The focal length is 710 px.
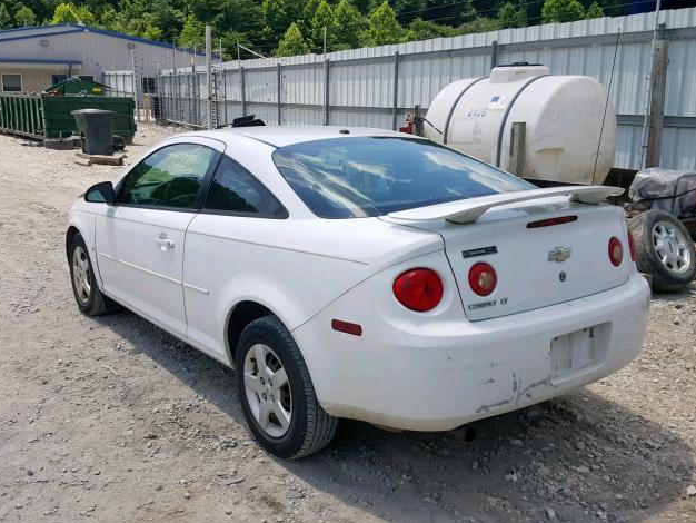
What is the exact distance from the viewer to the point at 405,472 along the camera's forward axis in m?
3.34

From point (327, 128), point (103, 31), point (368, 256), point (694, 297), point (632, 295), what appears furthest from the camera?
point (103, 31)

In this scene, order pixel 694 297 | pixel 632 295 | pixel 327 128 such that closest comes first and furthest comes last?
pixel 632 295
pixel 327 128
pixel 694 297

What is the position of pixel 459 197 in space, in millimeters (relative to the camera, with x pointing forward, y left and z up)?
(3582, -567, 325)

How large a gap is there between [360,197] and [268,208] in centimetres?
47

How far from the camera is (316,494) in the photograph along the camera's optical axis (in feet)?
10.4

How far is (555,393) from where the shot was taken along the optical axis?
10.2 ft

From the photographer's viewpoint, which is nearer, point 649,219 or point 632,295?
point 632,295

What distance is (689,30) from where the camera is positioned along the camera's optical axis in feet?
31.4

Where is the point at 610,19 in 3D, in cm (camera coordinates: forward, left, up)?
(1074, -400, 368)

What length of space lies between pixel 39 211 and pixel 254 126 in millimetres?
7174

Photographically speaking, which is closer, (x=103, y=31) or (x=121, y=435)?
(x=121, y=435)

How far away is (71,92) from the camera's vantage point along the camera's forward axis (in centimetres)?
2584

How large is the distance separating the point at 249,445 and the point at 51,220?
7559 mm

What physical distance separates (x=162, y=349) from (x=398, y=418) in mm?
2599

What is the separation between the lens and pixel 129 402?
4.16 metres

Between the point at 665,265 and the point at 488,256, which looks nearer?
the point at 488,256

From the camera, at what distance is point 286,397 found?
11.1 feet

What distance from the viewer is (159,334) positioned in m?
5.29

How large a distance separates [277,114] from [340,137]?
1871 cm

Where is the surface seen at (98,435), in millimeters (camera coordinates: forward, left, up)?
(3754, 1328, -926)

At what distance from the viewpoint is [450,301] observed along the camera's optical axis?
2820 mm

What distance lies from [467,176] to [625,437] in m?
1.61
